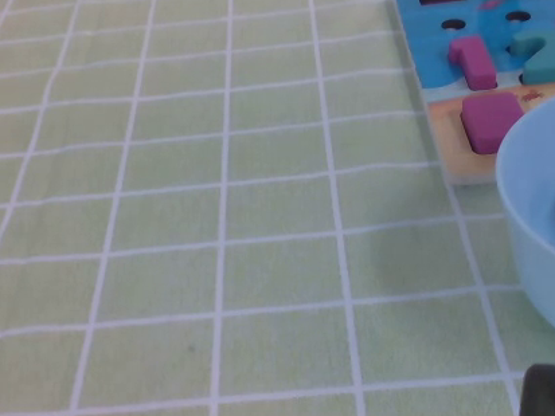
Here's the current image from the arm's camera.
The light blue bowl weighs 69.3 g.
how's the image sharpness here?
a bit soft and grainy
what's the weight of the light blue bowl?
The light blue bowl weighs 69.3 g.
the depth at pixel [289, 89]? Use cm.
~46.6 cm
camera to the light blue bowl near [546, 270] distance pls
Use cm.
~27.5 cm
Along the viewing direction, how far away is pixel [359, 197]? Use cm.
~38.1 cm
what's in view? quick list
checked cloth, light blue bowl, puzzle board with colored pieces, dark object at the corner
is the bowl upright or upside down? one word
upright
